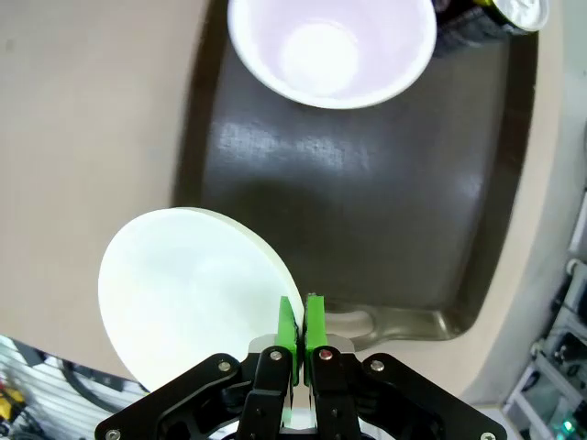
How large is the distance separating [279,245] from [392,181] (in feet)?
0.35

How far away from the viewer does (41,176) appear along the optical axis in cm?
25.4

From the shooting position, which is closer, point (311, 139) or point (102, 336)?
point (311, 139)

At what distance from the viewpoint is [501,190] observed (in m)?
0.26

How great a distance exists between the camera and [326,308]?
292 millimetres

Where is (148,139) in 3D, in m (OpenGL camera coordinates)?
(-0.122, 0.073, -0.253)

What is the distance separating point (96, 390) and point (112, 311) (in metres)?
0.51

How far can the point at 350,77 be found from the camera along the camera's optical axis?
0.24 meters

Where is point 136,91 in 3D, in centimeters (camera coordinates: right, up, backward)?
(-13.3, 11.4, -24.2)

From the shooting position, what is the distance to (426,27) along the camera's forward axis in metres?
0.13

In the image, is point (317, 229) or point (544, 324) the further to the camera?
point (544, 324)

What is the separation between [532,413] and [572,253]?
3.466ft

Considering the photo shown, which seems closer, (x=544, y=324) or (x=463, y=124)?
(x=463, y=124)

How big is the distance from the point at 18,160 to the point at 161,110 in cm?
17.1

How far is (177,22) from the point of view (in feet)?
0.75

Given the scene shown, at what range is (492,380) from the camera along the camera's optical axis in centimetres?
155.2

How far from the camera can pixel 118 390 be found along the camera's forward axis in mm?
486

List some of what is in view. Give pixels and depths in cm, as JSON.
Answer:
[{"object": "bowl", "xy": [193, 293], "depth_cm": 17.5}, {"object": "cup", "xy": [330, 46], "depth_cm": 23.1}]
